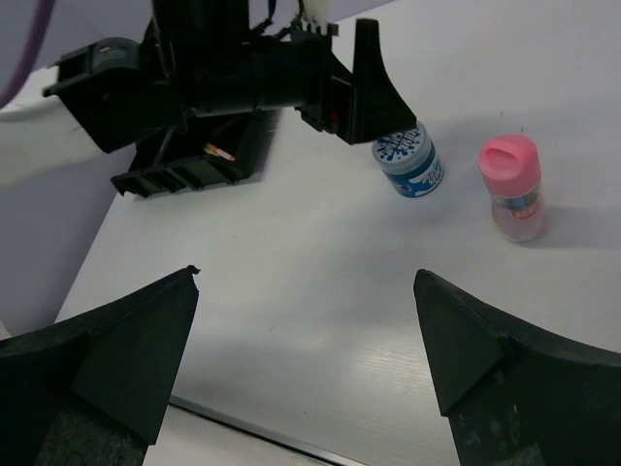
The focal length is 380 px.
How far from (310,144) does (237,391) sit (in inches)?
14.66

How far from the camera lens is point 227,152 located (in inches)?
27.60

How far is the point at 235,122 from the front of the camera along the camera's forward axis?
26.87 inches

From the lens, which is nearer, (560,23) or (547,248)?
(547,248)

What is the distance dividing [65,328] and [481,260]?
1.234 ft

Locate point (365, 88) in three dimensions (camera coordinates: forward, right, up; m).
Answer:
(0.314, 0.038, 0.117)

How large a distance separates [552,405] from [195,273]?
1.908 ft

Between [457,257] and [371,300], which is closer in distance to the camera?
[457,257]

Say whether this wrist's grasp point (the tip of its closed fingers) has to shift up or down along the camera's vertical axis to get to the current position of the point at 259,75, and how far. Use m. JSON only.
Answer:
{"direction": "up", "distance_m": 0.145}

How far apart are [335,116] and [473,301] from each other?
0.27 m

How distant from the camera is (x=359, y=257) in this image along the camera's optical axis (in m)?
0.46

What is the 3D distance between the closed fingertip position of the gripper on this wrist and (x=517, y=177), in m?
0.21

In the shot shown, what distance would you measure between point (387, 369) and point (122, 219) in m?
0.66

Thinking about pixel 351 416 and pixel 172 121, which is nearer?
pixel 172 121

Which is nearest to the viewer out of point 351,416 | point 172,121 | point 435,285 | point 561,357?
point 561,357

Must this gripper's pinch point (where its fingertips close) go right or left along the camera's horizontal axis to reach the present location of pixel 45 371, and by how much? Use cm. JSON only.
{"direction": "left", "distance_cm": 4.4}

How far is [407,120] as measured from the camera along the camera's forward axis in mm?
368

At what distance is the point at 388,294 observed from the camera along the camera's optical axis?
1.390 ft

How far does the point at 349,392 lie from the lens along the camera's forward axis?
39.7 centimetres

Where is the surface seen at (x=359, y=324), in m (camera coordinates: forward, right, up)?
(0.425, 0.045, -0.105)

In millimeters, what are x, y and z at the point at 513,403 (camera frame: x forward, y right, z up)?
(73, 38, -34)

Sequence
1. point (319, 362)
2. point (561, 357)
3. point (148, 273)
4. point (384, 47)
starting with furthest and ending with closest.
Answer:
point (148, 273) → point (384, 47) → point (319, 362) → point (561, 357)

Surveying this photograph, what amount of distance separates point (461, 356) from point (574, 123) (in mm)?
410

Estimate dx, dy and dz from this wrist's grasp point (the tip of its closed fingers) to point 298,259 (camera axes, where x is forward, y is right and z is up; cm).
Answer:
(36.2, -2.2, -2.0)

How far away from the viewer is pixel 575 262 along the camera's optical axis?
0.34 m

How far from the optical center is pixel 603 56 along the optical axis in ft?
1.37

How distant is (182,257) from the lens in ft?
2.11
